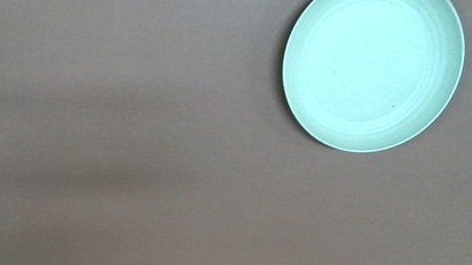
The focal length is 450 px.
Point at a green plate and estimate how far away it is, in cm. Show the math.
Position in the image: (374, 55)
Edge pixels: (313, 0), (433, 120)
Apparent size = sqrt((433 - 313)^2 + (120 - 0)^2) = 170 px
Physical size ≈ 22.0 cm
Depth = focal length * physical size / apparent size = 450 * 22.0 / 170 = 58.2 cm
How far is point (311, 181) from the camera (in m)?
0.63
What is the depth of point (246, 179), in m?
0.63
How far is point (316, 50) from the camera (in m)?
0.57
